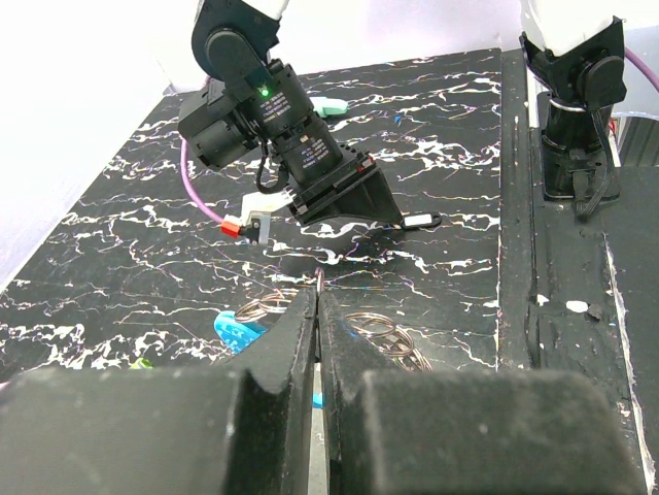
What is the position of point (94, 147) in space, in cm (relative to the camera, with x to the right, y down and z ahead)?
(-43.7, -19.7, 76.6)

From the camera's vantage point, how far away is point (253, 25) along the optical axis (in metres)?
0.304

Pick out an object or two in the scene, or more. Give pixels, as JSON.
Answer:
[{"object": "keyring", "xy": [320, 281]}]

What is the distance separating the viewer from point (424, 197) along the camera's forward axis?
492 mm

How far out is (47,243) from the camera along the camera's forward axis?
665mm

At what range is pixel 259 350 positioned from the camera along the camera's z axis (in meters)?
0.088

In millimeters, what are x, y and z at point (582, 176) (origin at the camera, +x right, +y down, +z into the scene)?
(282, -80, 432)

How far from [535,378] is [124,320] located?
548 mm

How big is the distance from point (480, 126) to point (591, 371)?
34.7 centimetres

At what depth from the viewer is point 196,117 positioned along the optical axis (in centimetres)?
37.4

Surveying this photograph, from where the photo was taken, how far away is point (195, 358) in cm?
43.9

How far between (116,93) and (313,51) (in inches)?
15.96

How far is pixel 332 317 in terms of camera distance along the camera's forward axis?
0.111 m

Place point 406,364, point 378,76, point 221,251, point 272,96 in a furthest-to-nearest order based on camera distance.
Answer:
point 378,76 > point 221,251 > point 272,96 > point 406,364

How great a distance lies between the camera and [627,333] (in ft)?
1.088

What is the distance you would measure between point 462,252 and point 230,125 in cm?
26.8

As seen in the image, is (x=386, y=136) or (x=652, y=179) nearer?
(x=652, y=179)

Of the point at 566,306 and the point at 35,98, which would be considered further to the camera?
the point at 35,98
